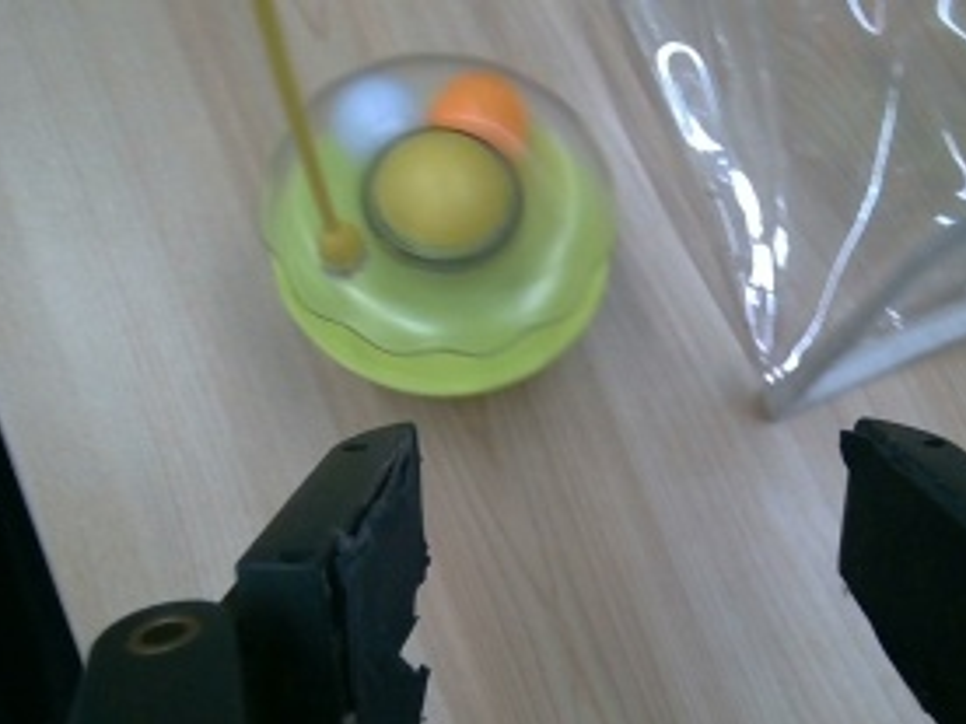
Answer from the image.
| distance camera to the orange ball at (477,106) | 18.4 centimetres |
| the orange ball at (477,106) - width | 2.1 centimetres |
